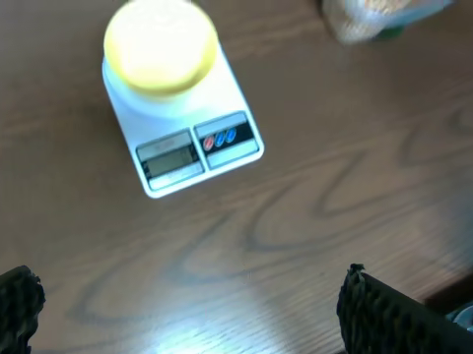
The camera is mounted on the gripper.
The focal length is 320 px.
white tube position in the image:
not found
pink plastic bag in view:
no
the scale seen at (190, 147) ahead of fingertips along the approach axis:
0.283 meters
